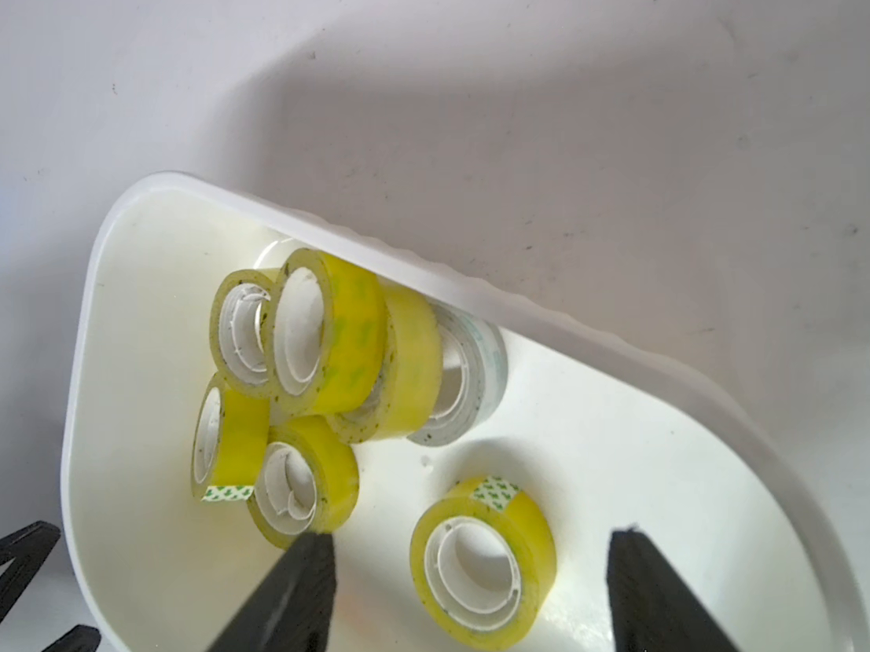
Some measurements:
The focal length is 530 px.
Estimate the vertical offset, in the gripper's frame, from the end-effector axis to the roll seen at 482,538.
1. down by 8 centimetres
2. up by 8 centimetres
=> 1. down by 8 centimetres
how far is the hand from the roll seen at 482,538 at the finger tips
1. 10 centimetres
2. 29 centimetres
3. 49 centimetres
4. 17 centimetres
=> 1. 10 centimetres
